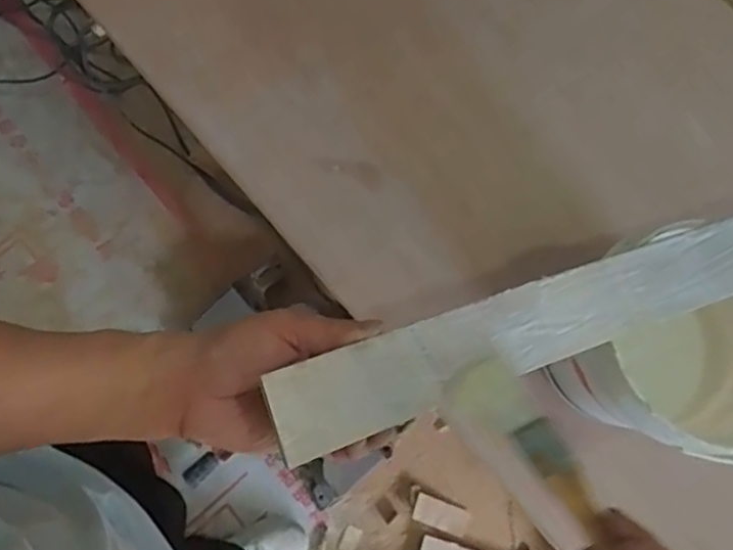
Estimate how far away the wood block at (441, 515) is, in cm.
126.3
